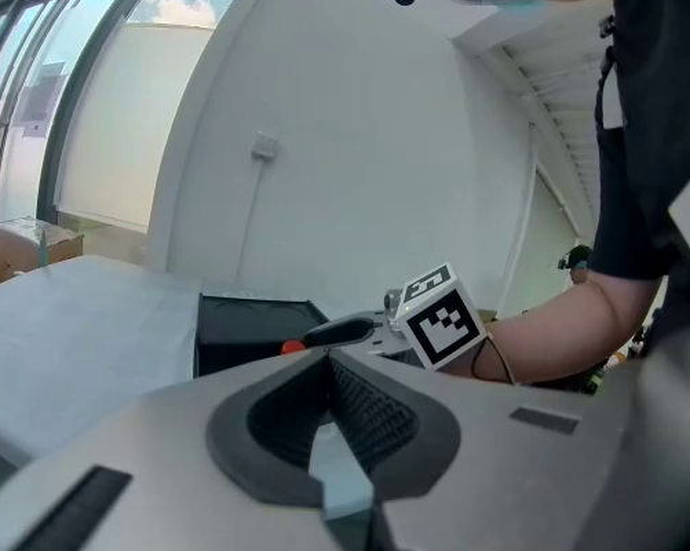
the surface at (342, 121) depth (cm): 74.1
the surface at (481, 254) depth (cm): 135.9
the surface at (196, 145) depth (cm): 56.0
the surface at (187, 225) depth (cm): 64.2
the surface at (311, 88) depth (cm): 64.6
the surface at (218, 131) depth (cm): 57.5
the surface at (496, 250) depth estimate (cm): 143.8
the surface at (481, 254) ↔ the surface at (496, 250) distance (cm): 22.0
